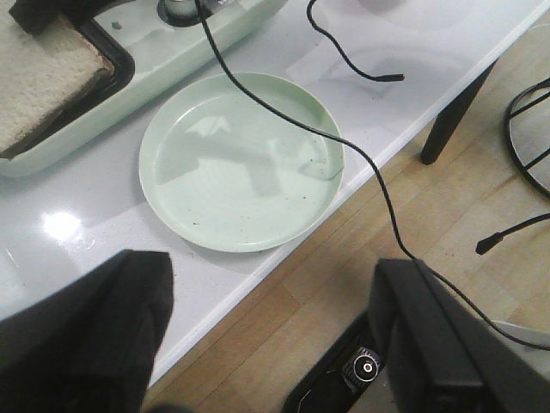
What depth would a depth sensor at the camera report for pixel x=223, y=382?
approx. 1024 millimeters
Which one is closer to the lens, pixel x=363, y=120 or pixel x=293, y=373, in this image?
pixel x=363, y=120
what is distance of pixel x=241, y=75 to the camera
approx. 420 millimeters
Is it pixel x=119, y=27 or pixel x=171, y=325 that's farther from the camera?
pixel x=119, y=27
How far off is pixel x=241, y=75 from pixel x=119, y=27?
approx. 119 millimeters
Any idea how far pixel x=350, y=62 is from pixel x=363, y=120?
approx. 72 millimeters
